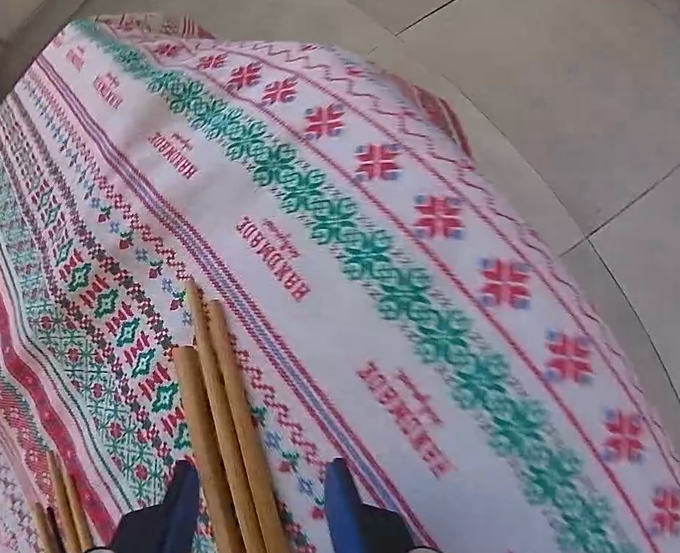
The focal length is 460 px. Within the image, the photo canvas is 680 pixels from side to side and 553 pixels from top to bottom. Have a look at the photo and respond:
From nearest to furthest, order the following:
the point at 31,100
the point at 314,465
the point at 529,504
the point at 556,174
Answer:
the point at 529,504 < the point at 314,465 < the point at 31,100 < the point at 556,174

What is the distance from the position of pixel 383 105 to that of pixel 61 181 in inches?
6.64

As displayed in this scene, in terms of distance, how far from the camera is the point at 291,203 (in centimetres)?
16.0

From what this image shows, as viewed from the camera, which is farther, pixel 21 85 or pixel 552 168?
pixel 552 168

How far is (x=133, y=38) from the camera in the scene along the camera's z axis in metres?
0.25

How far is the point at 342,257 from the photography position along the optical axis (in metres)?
0.15

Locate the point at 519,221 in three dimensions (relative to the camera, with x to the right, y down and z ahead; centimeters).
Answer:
(5.8, -1.9, 13.9)

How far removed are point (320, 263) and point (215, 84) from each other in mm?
105

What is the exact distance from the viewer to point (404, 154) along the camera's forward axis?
0.15 m

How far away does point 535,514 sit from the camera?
0.11 meters

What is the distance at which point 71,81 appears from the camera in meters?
0.23

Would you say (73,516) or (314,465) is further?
(73,516)

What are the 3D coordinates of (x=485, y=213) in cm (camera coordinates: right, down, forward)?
(4.5, -2.1, 13.7)

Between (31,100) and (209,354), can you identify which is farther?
(31,100)

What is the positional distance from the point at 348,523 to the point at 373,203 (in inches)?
3.81

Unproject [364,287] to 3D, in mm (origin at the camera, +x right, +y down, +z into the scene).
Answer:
(8, 3, 143)

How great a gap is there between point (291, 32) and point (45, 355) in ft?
1.63

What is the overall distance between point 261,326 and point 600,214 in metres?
0.34

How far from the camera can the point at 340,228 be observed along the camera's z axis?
0.15m

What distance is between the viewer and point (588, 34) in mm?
392

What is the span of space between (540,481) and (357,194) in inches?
4.10

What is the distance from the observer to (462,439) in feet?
0.40

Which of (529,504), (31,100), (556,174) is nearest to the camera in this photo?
(529,504)
